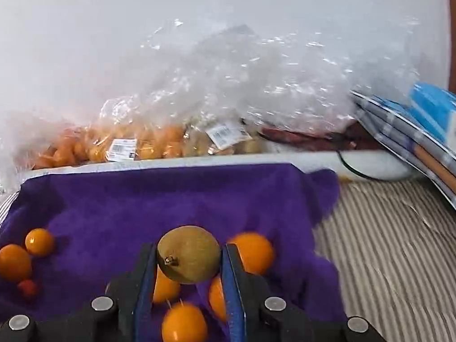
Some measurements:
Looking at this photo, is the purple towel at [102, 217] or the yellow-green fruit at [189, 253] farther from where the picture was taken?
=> purple towel
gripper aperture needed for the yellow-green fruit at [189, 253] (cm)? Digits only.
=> 2.7
